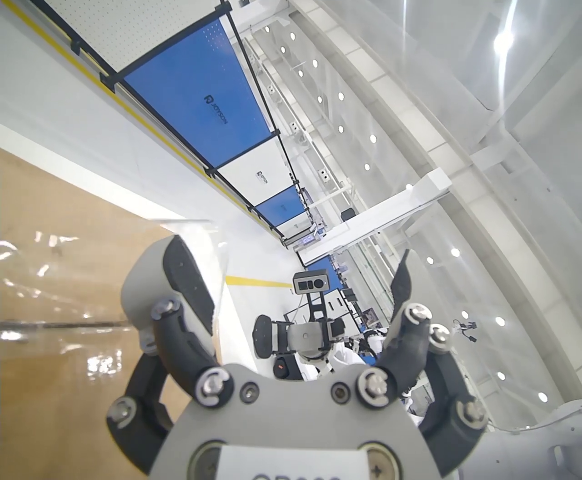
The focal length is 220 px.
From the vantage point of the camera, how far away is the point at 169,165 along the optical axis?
6.773 ft

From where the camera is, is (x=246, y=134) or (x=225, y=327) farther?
(x=246, y=134)

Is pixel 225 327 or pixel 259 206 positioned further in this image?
pixel 259 206

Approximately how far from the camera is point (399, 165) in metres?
5.372

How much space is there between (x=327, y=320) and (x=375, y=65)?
6.538 metres

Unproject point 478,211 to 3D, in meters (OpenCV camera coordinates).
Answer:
(3.538, -0.553, 4.110)

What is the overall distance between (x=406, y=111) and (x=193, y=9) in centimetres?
473.1

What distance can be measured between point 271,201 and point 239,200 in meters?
0.599

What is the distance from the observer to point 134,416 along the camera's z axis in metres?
0.062

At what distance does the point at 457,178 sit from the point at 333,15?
5.178m

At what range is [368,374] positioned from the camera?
0.063m

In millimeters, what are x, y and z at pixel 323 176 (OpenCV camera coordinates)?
(817, -1944, 6614)

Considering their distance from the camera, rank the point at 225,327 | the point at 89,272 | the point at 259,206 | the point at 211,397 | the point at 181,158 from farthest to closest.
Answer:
1. the point at 259,206
2. the point at 181,158
3. the point at 225,327
4. the point at 89,272
5. the point at 211,397

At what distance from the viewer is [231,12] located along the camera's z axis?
5.234ft

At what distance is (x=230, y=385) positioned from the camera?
0.060 meters

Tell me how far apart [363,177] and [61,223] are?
695.9cm

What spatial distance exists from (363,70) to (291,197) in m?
3.633

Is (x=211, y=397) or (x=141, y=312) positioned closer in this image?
(x=211, y=397)

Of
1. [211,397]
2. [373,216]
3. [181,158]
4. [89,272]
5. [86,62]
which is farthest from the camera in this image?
[373,216]

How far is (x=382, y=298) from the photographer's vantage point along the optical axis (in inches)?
253.24

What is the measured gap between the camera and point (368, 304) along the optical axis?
6.548 meters

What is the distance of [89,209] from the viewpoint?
167 millimetres

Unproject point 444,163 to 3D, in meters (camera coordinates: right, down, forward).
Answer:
(3.057, -1.595, 4.418)
